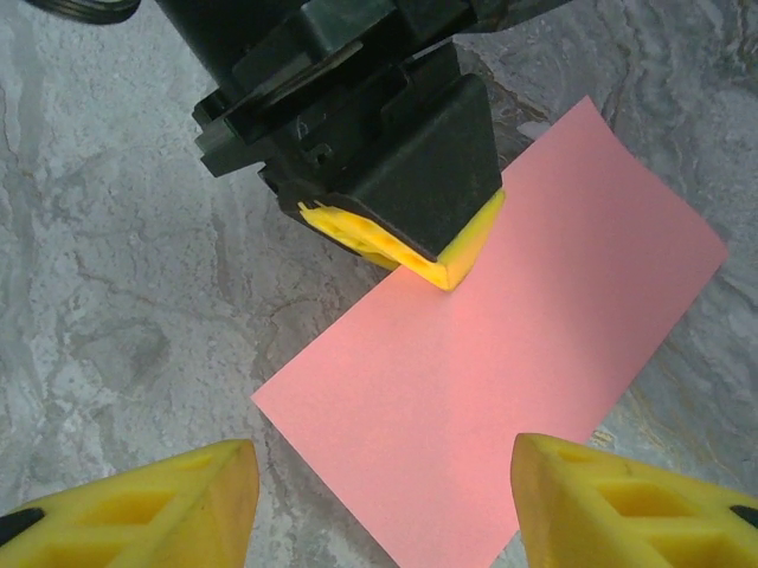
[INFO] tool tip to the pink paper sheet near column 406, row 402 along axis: 5.8 centimeters
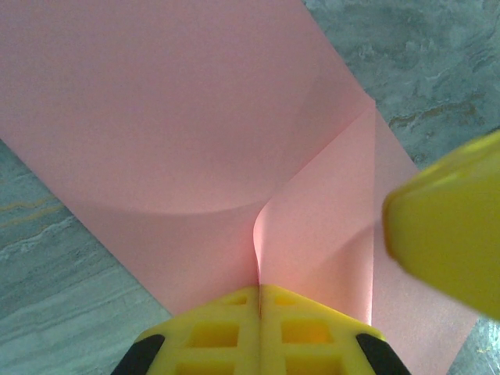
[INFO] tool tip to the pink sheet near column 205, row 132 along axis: 2.2 centimeters
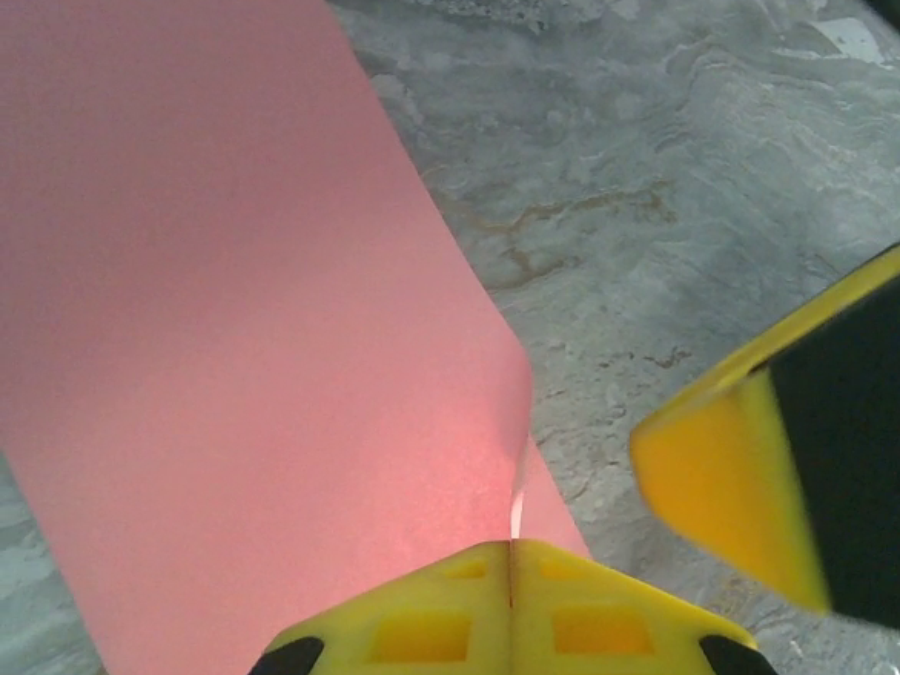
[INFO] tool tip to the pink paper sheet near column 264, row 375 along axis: 4.9 centimeters
